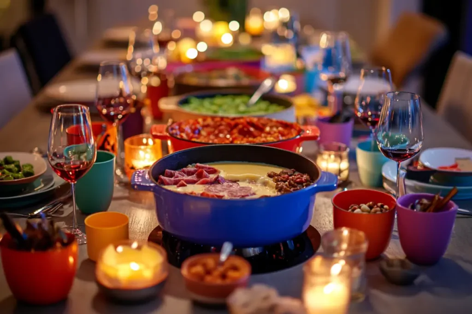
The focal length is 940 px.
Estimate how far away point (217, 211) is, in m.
1.372
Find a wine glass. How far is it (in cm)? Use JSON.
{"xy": [71, 153], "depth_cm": 148.3}
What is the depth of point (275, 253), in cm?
145.1
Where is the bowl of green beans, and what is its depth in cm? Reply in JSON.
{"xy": [227, 105], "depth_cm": 204.8}
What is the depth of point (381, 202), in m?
1.510
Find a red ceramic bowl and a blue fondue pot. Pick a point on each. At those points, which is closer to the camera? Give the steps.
Red ceramic bowl: pixel (280, 143), depth ≈ 169.5 cm
Blue fondue pot: pixel (234, 211), depth ≈ 137.1 cm
Depths: 137.1 < 169.5
Closer: blue fondue pot
